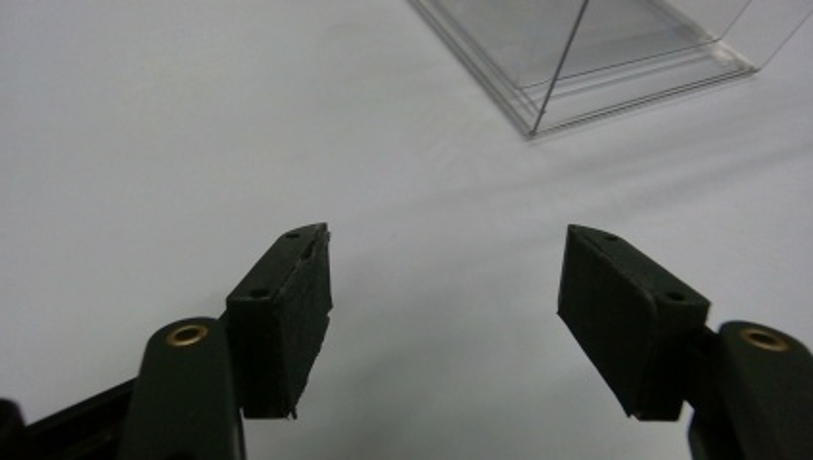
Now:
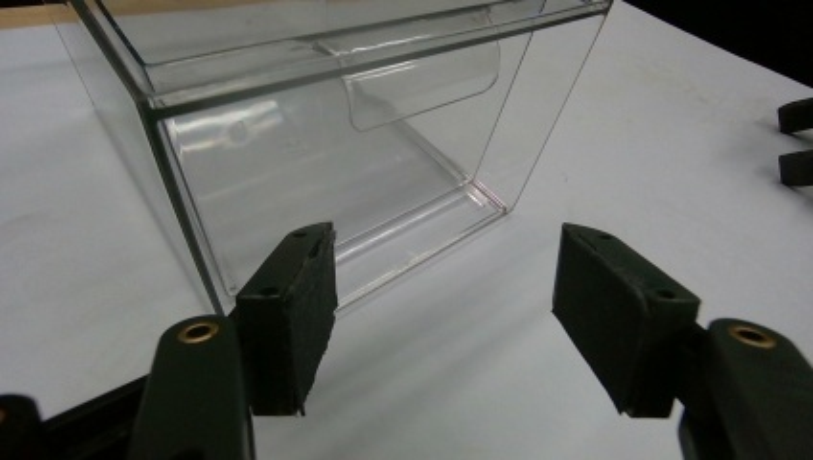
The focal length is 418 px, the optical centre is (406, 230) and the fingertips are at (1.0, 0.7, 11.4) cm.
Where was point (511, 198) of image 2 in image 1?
[760, 59]
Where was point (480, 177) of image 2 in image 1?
[728, 38]
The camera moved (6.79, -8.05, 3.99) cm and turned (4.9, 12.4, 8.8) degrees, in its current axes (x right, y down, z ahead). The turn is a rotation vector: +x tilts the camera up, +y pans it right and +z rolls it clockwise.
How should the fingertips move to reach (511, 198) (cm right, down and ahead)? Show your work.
In image 1: (760, 59)
Lens distortion: small
Without the rotation = (760, 59) rotated by (-4.9, -12.4, -8.8) degrees = (598, 81)
Parallax in y = 81 - 198 = -117 px
Pixels from centre = 81 - 230 = -149 px
Depth = (focal length * move down - pixels from centre * move ahead) / parallax = (418 * (-8.05) - (-149) * 3.99) / (-117) = (-3364.9 - (-594.51)) / (-117) = -2770.39 / (-117) = 23.7 cm
Right of the camera = (x - centre x) * depth / focal length = (511 - 406) * 23.7 / 418 = 6.0 cm
Down from the camera = (y - centre y) * depth / focal length = (198 - 230) * 23.7 / 418 = -1.8 cm
From the fingertips = (right, down, depth) - fingertips = (6.0, -1.8, 23.7) - (1.0, 0.7, 11.4) = (5.0, -2.5, 12.3) cm
Between the fingers? no
